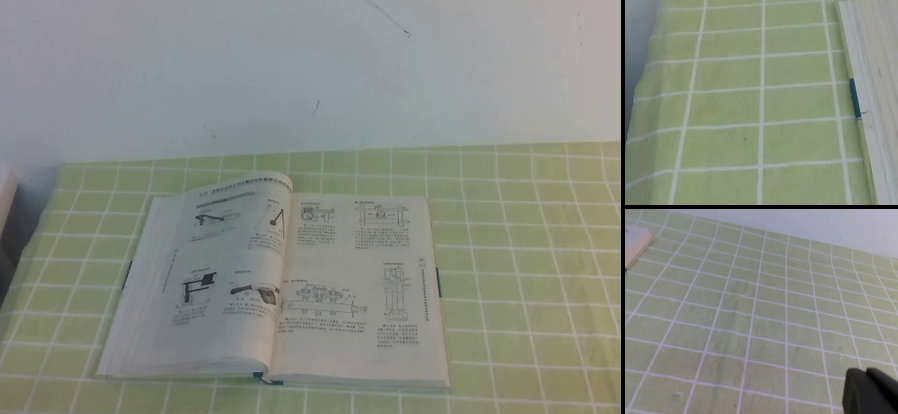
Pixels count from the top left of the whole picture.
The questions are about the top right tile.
- Depth to point 733,0, please.
- ~56.1 cm.
- Depth of point 872,34 from the viewer?
- ~49.6 cm.
- Estimate the distance between the camera and point 658,15.
- ~54.9 cm.
- camera to point 761,60 distance pls
- ~48.6 cm.
- What is the distance between point 706,90 and point 658,15, measured point to point?
- ~11.8 cm.
